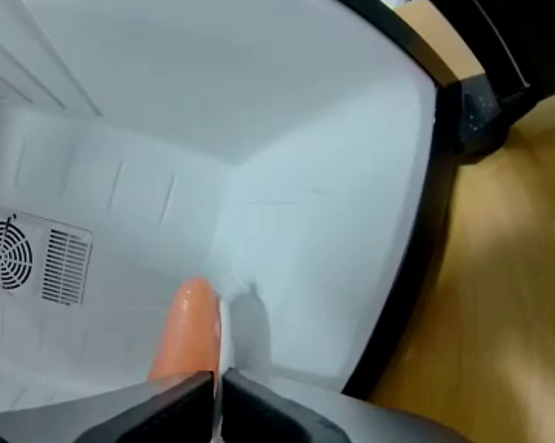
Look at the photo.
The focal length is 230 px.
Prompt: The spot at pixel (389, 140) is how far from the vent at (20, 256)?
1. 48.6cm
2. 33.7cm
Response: 2.

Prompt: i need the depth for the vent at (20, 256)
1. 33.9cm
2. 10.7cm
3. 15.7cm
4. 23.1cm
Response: 3.

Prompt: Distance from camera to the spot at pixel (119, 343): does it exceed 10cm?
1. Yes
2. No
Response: 1.

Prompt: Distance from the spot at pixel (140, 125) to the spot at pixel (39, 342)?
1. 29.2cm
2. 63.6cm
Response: 1.

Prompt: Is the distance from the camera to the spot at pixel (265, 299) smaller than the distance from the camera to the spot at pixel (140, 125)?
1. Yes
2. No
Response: 1.

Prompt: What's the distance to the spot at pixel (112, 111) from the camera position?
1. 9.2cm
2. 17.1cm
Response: 2.

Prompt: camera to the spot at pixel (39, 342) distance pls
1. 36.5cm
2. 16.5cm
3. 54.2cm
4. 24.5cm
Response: 2.

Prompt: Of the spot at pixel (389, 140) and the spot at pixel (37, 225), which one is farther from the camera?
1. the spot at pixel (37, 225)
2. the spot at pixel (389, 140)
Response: 1.

